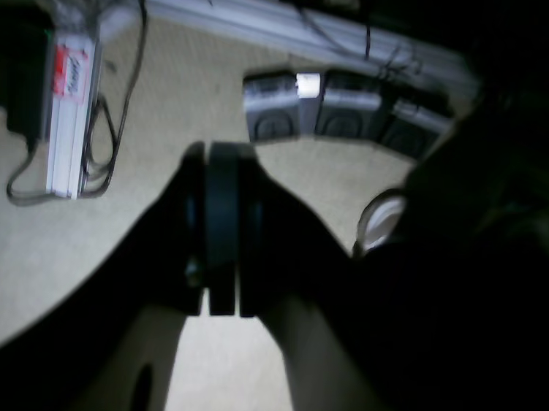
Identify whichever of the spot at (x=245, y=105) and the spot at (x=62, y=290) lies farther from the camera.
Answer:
the spot at (x=62, y=290)
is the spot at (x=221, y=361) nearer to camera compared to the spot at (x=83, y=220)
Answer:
no
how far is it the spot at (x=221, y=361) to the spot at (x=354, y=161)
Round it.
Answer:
0.58 m
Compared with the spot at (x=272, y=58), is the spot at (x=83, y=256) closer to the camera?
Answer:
no
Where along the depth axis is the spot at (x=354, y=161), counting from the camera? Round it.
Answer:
0.81 m
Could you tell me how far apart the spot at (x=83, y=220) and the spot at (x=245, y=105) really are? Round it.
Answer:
0.42 m
